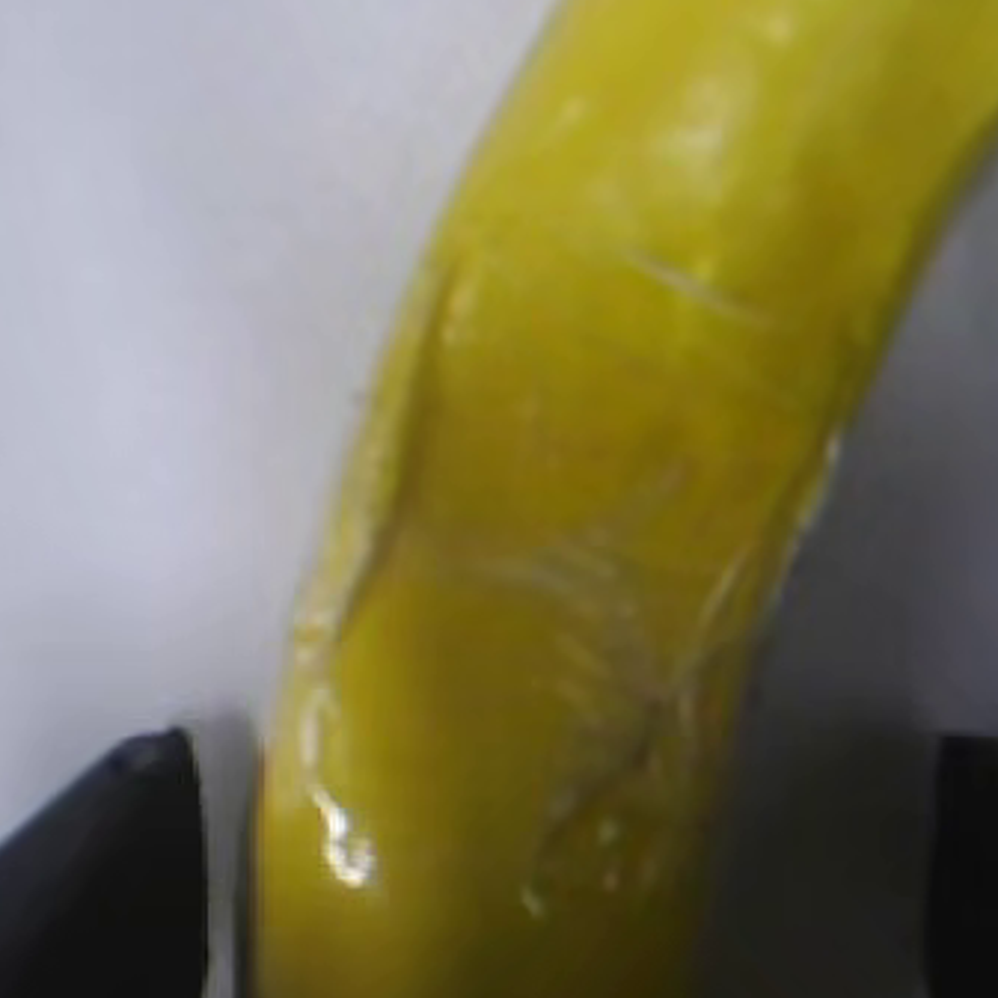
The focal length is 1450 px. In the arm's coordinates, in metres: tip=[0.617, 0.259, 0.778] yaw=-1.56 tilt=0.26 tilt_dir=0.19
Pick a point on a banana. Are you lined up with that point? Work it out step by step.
Banana: pixel (622, 559)
Where the gripper would land: (566, 851)
Offset right in the image ≈ 0.004 m
Offset up in the image ≈ 0.028 m
Image right, in the arm's axes = (cos(yaw), sin(yaw)) = (cos(-1.56), sin(-1.56)) = (0.011, -1.000)
Image up, in the arm's axes = (-sin(yaw), cos(yaw)) = (1.000, 0.011)
Move = offset right × image right + offset up × image up = 0.004 × (0.011, -1.000) + 0.028 × (1.000, 0.011) = (0.028, -0.004) m
New position = tip + move = (0.617, 0.259) + (0.028, -0.004) = (0.645, 0.255) m
Length of the move = √(0.028² + (-0.004)²) = 0.028 m
Lined up (within 0.02 m)? 0.028 ≥ 0.02, so no
